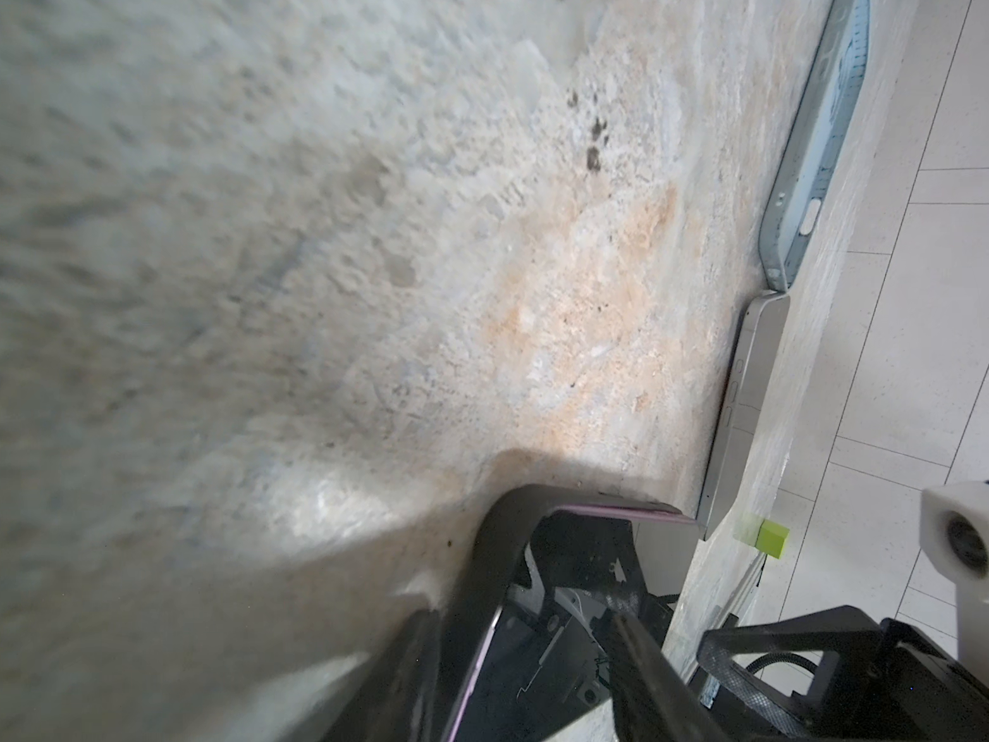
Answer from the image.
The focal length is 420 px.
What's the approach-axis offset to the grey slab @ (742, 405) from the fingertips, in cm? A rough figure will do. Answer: approximately 16 cm
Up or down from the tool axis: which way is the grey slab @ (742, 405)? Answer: down
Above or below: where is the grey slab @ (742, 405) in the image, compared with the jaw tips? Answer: above
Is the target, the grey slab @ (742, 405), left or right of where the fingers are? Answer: right
